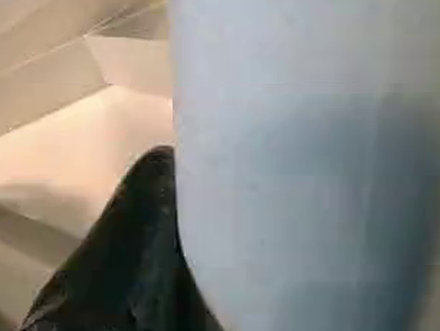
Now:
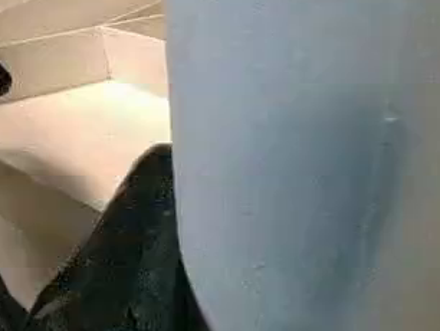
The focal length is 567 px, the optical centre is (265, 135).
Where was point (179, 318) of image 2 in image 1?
on the gripper
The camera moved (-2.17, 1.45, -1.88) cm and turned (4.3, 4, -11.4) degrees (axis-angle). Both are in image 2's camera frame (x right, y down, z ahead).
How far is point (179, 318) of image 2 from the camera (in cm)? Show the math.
In image 1: it moves with the camera, so can't triangulate
Depth: about 6.9 cm
